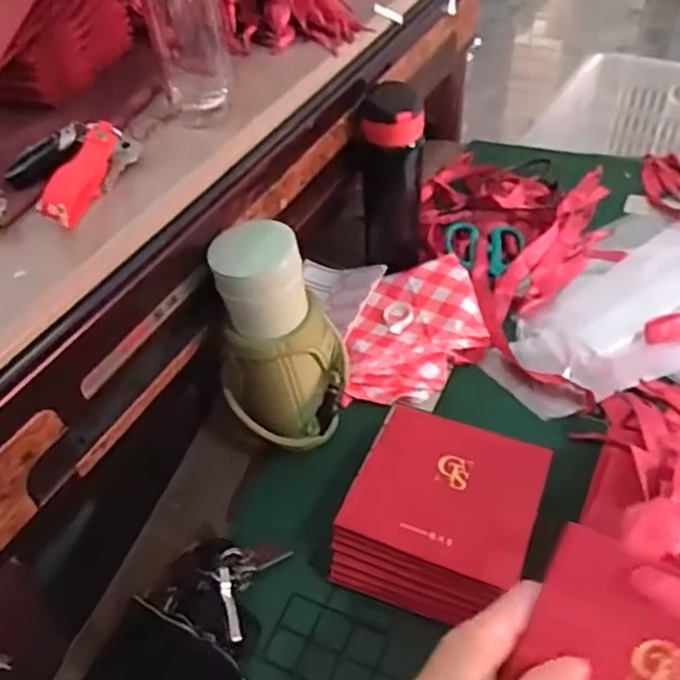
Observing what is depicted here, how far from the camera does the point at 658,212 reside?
0.825 metres

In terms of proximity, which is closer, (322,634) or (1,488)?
(1,488)

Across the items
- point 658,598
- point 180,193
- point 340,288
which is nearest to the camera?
point 658,598

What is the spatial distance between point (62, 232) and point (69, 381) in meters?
0.113

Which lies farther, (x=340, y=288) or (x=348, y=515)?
(x=340, y=288)

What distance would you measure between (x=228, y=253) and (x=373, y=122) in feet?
0.858

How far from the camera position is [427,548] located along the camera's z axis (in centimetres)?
49.7

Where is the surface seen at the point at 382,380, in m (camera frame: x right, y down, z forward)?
(0.042, 0.042, 0.678)

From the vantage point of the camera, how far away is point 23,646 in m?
0.671

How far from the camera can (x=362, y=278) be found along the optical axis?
30.15 inches

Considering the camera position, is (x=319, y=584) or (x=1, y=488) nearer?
(x=1, y=488)

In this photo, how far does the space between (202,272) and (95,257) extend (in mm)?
92

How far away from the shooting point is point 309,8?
2.135ft

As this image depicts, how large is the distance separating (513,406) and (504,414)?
12 millimetres

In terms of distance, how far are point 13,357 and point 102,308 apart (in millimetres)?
66

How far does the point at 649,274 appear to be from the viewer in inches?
29.43

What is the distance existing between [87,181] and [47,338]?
12.8 centimetres

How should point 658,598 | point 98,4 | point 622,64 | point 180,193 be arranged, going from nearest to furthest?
point 658,598 < point 180,193 < point 98,4 < point 622,64

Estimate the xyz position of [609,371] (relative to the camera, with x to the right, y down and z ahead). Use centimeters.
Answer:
(26.5, 3.2, 66.5)

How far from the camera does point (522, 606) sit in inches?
14.11

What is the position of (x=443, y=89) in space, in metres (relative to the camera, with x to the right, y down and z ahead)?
(0.142, -0.346, 0.941)

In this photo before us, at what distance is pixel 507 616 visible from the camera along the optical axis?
0.355m

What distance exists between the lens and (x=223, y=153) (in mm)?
518
